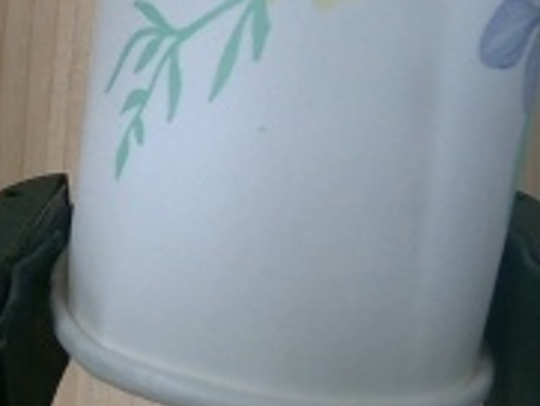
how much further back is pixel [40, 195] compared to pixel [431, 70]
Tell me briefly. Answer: 1.0 inches behind.
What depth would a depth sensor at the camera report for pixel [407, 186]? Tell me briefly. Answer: 2.6 inches, roughly.
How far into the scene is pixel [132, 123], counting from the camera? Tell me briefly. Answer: Looks like 2.7 inches.
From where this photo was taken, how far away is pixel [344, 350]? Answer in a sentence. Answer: That's 2.7 inches.
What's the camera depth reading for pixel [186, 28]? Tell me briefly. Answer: Estimated at 2.6 inches.
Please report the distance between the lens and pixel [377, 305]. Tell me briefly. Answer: Close to 2.7 inches.
